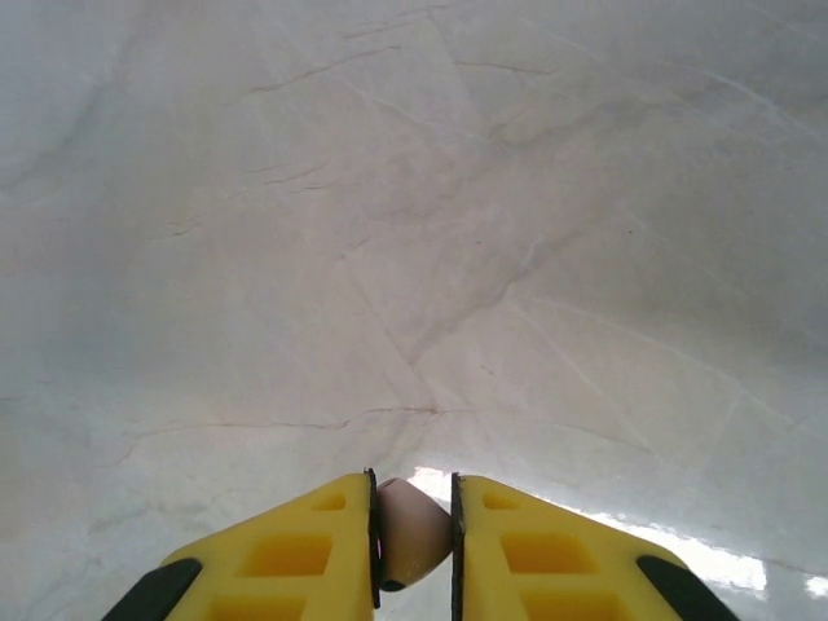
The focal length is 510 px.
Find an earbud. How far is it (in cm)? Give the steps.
Pixel: (413, 533)
Edges: (413, 486), (417, 581)
Span in pixels = sqrt((417 - 413)**2 + (581 - 486)**2) = 95 px
Actual span ~ 1.5 cm
Distance = focal length * actual span / span in pixels = 510 * 1.5 / 95 = 8.1 cm
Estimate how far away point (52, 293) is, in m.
0.261
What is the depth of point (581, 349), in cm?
13.5
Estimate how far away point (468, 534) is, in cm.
6.9
